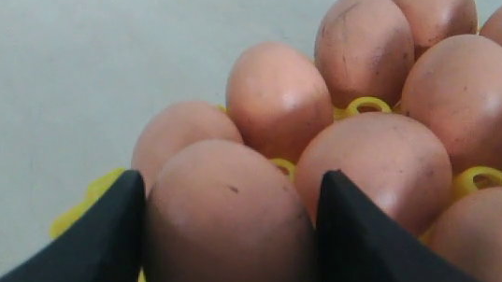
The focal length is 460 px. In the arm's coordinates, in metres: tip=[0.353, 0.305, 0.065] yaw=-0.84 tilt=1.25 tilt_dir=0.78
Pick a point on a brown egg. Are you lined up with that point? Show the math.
Brown egg: pixel (229, 235)
Where the gripper would land if it went straight down: (234, 203)
Gap right in the image ≈ 0.001 m
Gap up in the image ≈ -0.021 m
Image right, in the arm's axes = (cos(yaw), sin(yaw)) = (cos(-0.84), sin(-0.84)) = (0.667, -0.745)
Image up, in the arm's axes = (-sin(yaw), cos(yaw)) = (0.745, 0.667)
Move = gap right × image right + gap up × image up = 0.001 × (0.667, -0.745) + (-0.021) × (0.745, 0.667) = (-0.015, -0.015) m
Goal = tip + move = (0.353, 0.305) + (-0.015, -0.015) = (0.338, 0.290) m
Length of the move = √((-0.015)² + (-0.015)²) = 0.021 m
Lined up (within 0.02 m)? 0.021 ≥ 0.02, so no
